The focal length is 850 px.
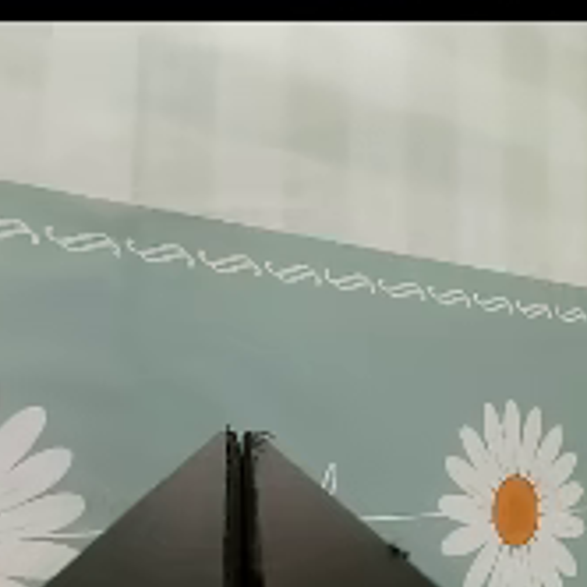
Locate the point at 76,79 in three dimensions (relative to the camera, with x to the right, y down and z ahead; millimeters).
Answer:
(-88, -87, 344)

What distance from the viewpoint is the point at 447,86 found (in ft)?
1.557

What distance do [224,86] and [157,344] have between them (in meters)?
0.123

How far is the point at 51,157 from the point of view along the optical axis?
333mm

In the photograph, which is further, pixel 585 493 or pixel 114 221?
pixel 585 493

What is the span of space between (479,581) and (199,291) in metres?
0.216

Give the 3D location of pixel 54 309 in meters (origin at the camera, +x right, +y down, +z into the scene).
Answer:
(-0.092, 0.006, 0.325)

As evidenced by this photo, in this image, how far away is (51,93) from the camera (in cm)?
33.7

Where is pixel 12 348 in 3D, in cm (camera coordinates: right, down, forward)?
(-10.5, 2.0, 31.3)

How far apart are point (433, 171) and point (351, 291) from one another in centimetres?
9.0

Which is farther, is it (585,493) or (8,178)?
(585,493)

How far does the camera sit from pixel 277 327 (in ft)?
1.270

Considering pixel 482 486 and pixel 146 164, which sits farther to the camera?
pixel 482 486

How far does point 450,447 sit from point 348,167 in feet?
0.501

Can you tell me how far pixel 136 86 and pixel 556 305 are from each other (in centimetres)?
28.2

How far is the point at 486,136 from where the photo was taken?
1.603 feet

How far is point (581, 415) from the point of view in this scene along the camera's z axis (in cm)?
50.7

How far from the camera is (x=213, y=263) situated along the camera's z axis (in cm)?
37.2

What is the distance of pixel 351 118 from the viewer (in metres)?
0.430

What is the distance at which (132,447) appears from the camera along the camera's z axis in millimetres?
336

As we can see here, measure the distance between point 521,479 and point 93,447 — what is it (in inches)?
9.92
